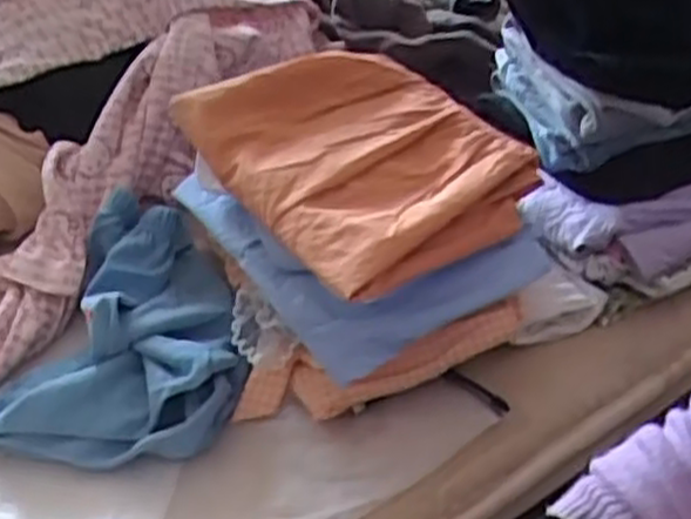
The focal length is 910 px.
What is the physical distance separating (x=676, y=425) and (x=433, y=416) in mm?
274

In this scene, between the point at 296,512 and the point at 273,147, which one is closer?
the point at 296,512

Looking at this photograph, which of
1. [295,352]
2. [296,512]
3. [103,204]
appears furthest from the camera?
[103,204]

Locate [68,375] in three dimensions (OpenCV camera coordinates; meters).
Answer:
(-0.224, 0.093, 0.739)

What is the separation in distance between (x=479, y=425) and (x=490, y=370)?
1.98 inches

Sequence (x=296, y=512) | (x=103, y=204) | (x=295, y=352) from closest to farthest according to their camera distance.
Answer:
(x=296, y=512)
(x=295, y=352)
(x=103, y=204)

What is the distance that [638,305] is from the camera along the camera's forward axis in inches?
30.97

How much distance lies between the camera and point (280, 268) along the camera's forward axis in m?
0.710

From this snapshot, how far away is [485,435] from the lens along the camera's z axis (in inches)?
27.36

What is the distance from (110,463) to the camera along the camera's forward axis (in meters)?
0.708

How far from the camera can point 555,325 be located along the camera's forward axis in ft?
2.504

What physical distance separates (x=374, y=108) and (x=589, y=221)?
0.204 metres

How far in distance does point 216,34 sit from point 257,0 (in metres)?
0.066

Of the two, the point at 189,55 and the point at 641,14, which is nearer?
the point at 641,14

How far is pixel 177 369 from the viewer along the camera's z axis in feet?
2.363

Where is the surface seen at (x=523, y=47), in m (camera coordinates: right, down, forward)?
(0.162, -0.192, 0.828)

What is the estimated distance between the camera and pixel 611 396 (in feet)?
2.461

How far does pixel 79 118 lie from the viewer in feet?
3.207

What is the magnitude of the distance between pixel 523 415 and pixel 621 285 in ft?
0.505

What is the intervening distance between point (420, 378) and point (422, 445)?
0.054 metres

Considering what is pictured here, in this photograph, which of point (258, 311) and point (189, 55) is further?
point (189, 55)

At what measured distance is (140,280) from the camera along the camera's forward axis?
794mm

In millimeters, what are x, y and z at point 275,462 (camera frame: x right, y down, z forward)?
(-56, 161, 727)
